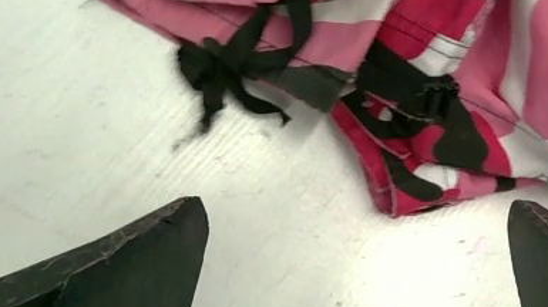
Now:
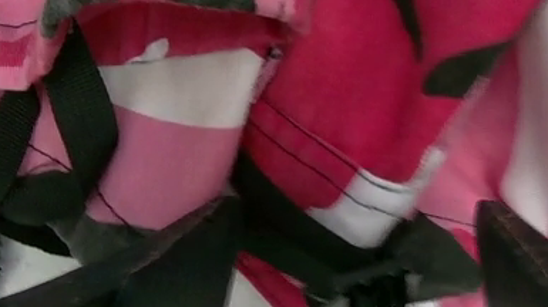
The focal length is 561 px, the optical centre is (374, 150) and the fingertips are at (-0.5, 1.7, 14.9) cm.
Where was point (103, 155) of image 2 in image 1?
[301, 41]
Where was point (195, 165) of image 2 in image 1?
[355, 39]
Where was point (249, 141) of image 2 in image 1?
[381, 32]
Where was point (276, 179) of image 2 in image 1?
[393, 47]
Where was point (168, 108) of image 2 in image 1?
[342, 18]
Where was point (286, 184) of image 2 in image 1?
[398, 49]
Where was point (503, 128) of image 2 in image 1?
[501, 56]
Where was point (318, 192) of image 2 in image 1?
[414, 49]
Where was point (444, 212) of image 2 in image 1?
[469, 97]
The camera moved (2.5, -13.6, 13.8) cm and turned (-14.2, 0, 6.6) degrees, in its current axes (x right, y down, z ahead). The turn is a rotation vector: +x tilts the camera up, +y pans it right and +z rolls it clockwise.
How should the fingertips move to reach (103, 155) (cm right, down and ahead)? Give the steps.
Match in image 1: (301, 41)
Lens distortion: small
Corrected for the turn = (301, 41) rotated by (14.2, 0, -6.6) degrees = (273, -103)
Disparity in y = -103 − 155 = -258 px
Pixels from centre = -103 − 150 = -253 px
Depth = (focal length × move down − pixels from centre × move ahead) ÷ disparity = (561 × (-13.6) − (-253) × 13.8) ÷ (-258) = (-7629.6 − (-3491.4)) ÷ (-258) = -4138.2 ÷ (-258) = 16.0 cm
Right of the camera = (x − centre x) × depth ÷ focal length = (103 − 374) × 16.0 ÷ 561 = -7.7 cm
Down from the camera = (y − centre y) × depth ÷ focal length = (155 − 150) × 16.0 ÷ 561 = 0.1 cm
Offset = (right, down, depth) − fingertips = (-7.7, 0.1, 16.0) − (-0.5, 1.7, 14.9) = (-7.2, -1.6, 1.1) cm
Is that point where the fingertips would close? no
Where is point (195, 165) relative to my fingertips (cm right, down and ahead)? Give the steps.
Match in image 1: (355, 39)
Lens distortion: small
Corrected for the turn = (355, 39) rotated by (14.2, 0, -6.6) degrees = (331, -113)
Disparity in y = -113 − 165 = -278 px
Pixels from centre = -113 − 150 = -263 px
Depth = (focal length × move down − pixels from centre × move ahead) ÷ disparity = (561 × (-13.6) − (-263) × 13.8) ÷ (-278) = (-7629.6 − (-3629.4)) ÷ (-278) = -4000.2 ÷ (-278) = 14.4 cm
Right of the camera = (x − centre x) × depth ÷ focal length = (195 − 374) × 14.4 ÷ 561 = -4.6 cm
Down from the camera = (y − centre y) × depth ÷ focal length = (165 − 150) × 14.4 ÷ 561 = 0.4 cm
Offset = (right, down, depth) − fingertips = (-4.6, 0.4, 14.4) − (-0.5, 1.7, 14.9) = (-4.1, -1.3, -0.5) cm
Is that point where the fingertips would close? maybe
